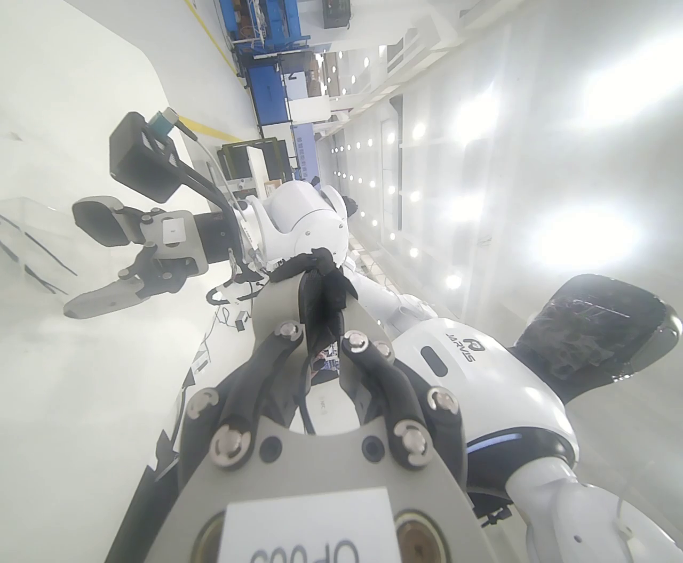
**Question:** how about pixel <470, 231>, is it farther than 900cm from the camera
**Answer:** nope

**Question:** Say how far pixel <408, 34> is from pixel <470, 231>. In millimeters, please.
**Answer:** 4011

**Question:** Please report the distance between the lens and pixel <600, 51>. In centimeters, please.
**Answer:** 272.6

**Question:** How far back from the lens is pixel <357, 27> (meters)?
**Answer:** 4.449

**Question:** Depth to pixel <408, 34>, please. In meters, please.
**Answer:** 4.631

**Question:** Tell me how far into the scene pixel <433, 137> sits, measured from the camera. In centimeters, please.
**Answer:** 499.8

